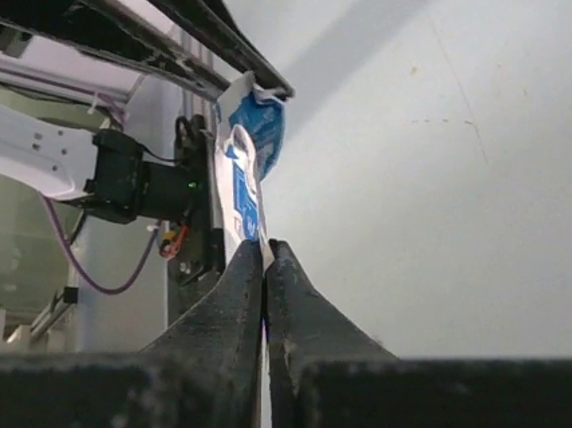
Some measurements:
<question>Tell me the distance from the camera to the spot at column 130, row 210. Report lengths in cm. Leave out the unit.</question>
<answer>60.2</answer>
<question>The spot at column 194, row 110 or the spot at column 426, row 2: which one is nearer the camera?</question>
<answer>spot at column 426, row 2</answer>
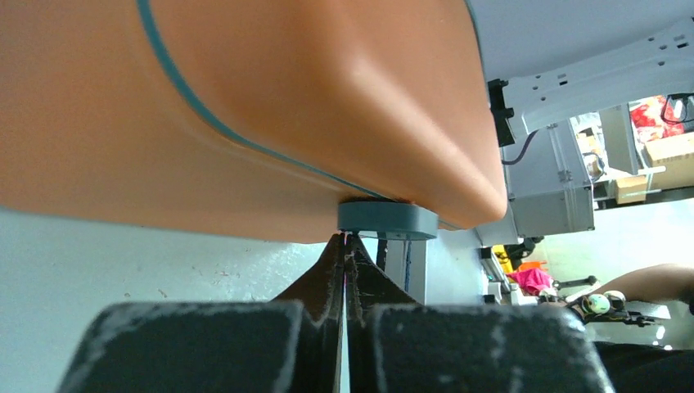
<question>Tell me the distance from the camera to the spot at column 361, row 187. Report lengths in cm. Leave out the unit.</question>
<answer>11.0</answer>
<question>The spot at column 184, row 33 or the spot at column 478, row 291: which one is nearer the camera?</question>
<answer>spot at column 184, row 33</answer>
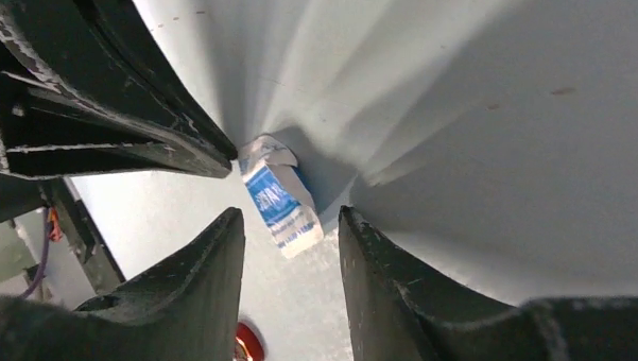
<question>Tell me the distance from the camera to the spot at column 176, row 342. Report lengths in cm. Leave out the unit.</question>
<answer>6.0</answer>
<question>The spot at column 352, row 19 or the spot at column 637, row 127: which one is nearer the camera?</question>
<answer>spot at column 637, row 127</answer>
